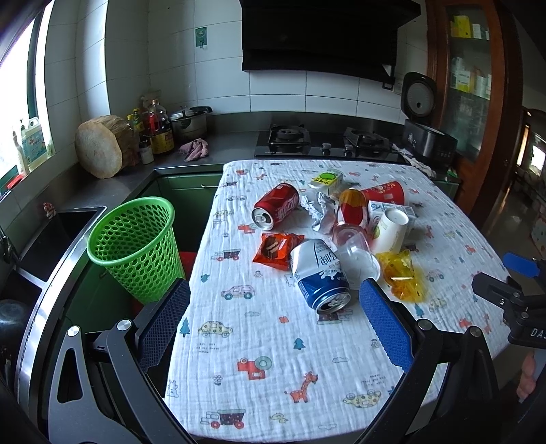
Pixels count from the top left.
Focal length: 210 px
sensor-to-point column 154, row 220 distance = 57.1 cm
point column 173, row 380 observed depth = 19.7 cm
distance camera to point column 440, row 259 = 35.6 cm
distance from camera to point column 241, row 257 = 38.3 cm
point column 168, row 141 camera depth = 89.7 cm
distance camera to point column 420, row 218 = 47.3 cm
